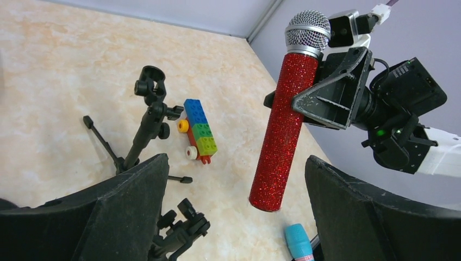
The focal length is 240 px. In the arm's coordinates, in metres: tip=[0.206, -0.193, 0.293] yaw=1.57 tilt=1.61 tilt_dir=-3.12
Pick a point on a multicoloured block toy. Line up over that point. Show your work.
Multicoloured block toy: at (194, 126)
Spot straight below the gripper: (177, 213)
Gap right in the image ≈ 0.048 m
Gap up in the image ≈ 0.245 m
Image right, in the arm's axes = (cos(yaw), sin(yaw)) = (cos(1.57), sin(1.57)) = (0.001, 1.000)
Image up, in the arm's axes = (-sin(yaw), cos(yaw)) = (-1.000, 0.001)
Move = gap right × image right + gap up × image up = 0.048 × (0.001, 1.000) + 0.245 × (-1.000, 0.001) = (-0.245, 0.048) m
Target = tip + move = (0.206, -0.193) + (-0.245, 0.048) = (-0.039, -0.145) m
Distance to move = √((-0.245)² + 0.048²) = 0.250 m
Lined up already (within 0.02 m)? 0.250 ≥ 0.02, so no
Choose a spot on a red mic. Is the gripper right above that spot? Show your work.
Red mic: at (307, 35)
Spot straight below the gripper: (177, 213)
Gap right in the image ≈ 0.065 m
Gap up in the image ≈ 0.164 m
Image right, in the arm's axes = (cos(yaw), sin(yaw)) = (cos(1.57), sin(1.57)) = (0.001, 1.000)
Image up, in the arm's axes = (-sin(yaw), cos(yaw)) = (-1.000, 0.001)
Move = gap right × image right + gap up × image up = 0.065 × (0.001, 1.000) + 0.164 × (-1.000, 0.001) = (-0.164, 0.065) m
Target = tip + move = (0.206, -0.193) + (-0.164, 0.065) = (0.042, -0.128) m
Distance to move = √((-0.164)² + 0.065²) = 0.176 m
Lined up (within 0.02 m)? 0.176 ≥ 0.02, so no
